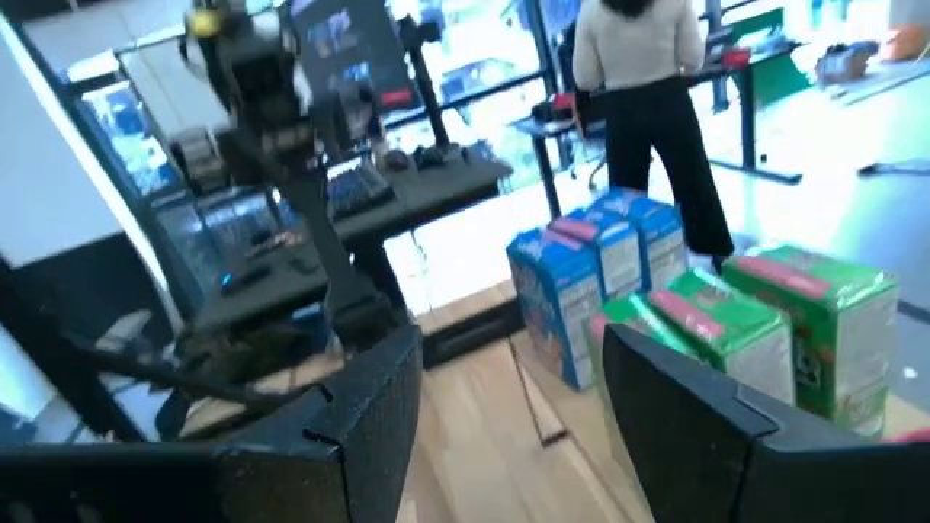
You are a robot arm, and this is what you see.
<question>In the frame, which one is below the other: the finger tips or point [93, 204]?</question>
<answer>the finger tips</answer>
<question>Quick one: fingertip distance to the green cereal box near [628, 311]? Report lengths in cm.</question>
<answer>about 17.6 cm</answer>
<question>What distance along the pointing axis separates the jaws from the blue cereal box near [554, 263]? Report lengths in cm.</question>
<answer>about 23.4 cm</answer>
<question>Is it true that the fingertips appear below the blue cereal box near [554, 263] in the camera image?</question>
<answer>yes</answer>
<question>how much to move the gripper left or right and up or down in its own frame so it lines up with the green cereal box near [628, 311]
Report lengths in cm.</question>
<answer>7.7 cm right, 6.5 cm down</answer>
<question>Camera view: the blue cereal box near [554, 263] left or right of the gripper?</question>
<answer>right</answer>
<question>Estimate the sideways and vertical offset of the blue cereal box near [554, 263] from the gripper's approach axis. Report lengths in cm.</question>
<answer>4.9 cm right, 7.0 cm down</answer>
